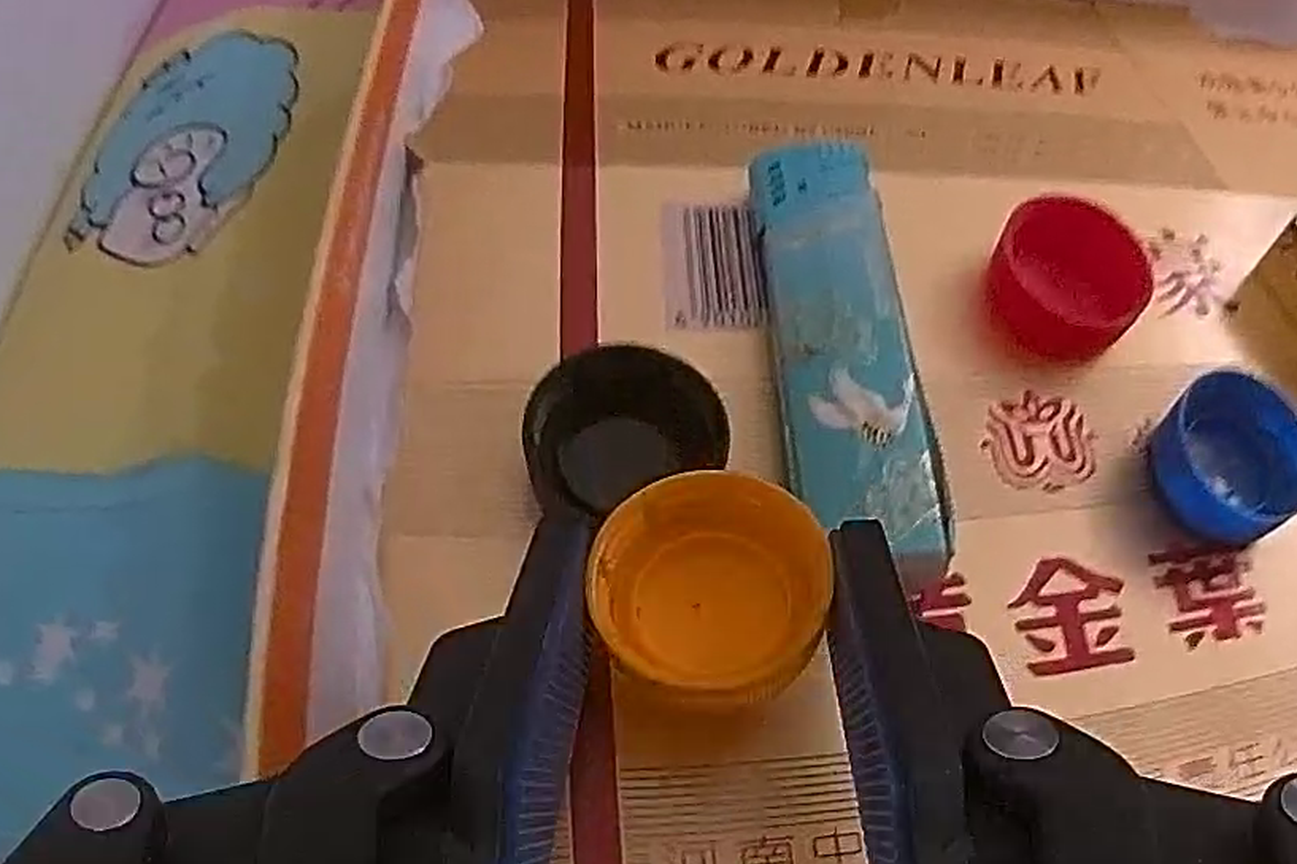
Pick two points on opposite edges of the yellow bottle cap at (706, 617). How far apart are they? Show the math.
Real span ≈ 3.1 cm
Edges: (701, 711), (716, 470)
Span in pixels = √((716 − 701)² + (711 − 470)²) = 241 px
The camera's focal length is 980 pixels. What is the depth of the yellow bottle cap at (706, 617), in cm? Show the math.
Depth = focal length × real span ÷ span in pixels = 980 × 3.1 ÷ 241 = 12.6 cm
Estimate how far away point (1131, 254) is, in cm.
17.3
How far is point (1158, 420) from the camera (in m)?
0.167
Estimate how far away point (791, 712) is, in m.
0.129
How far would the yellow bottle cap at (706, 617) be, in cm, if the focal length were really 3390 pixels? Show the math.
Depth = focal length × real span ÷ span in pixels = 3390 × 3.1 ÷ 241 = 43.6 cm
